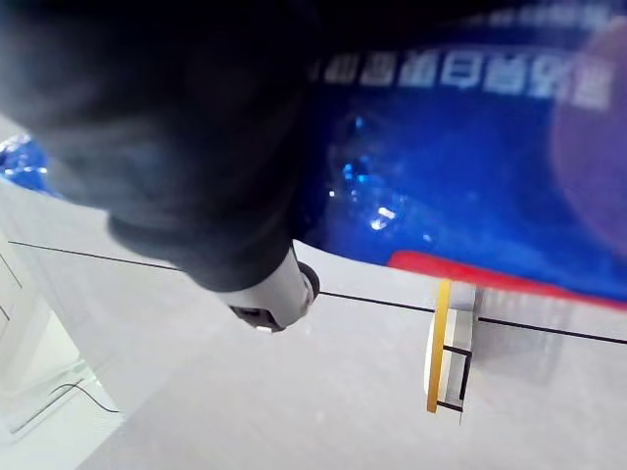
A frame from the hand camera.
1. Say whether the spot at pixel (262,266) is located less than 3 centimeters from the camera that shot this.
no
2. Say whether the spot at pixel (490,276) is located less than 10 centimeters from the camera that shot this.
yes
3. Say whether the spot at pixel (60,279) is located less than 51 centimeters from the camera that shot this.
no
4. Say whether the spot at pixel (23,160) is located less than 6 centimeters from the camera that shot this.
no
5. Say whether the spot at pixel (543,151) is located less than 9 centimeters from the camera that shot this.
yes
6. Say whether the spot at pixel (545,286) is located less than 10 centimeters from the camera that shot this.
yes
